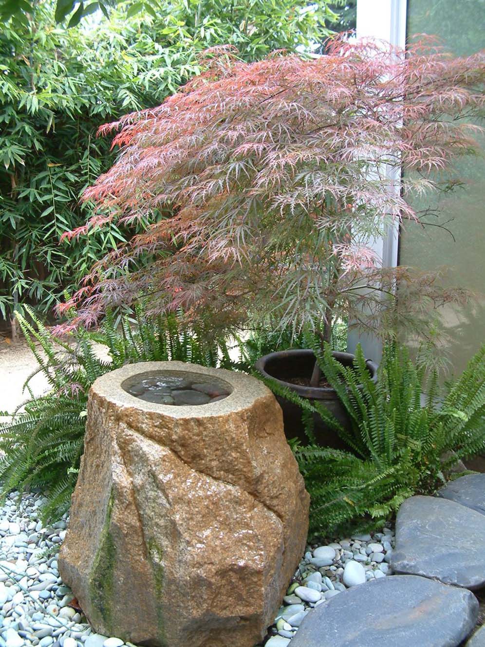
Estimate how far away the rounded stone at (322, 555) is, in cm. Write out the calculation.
Opposite edges: (312, 555), (335, 555)
True size: about 8.1 cm
Size in the image = 335 - 312 = 23 px
Focal length: about 560 px
Depth = focal length * true size / size in the image = 560 * 8.1 / 23 = 197.2 cm
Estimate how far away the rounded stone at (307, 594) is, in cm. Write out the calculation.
Opposite edges: (294, 590), (321, 598)
True size: about 8.9 cm
Size in the image = sqrt((321 - 294)^2 + (598 - 590)^2) = 28 px
Depth = focal length * true size / size in the image = 560 * 8.9 / 28 = 178.0 cm
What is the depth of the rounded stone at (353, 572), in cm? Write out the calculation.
Opposite edges: (352, 560), (352, 586)
True size: about 8.7 cm
Size in the image = 586 - 560 = 26 px
Depth = focal length * true size / size in the image = 560 * 8.7 / 26 = 187.4 cm
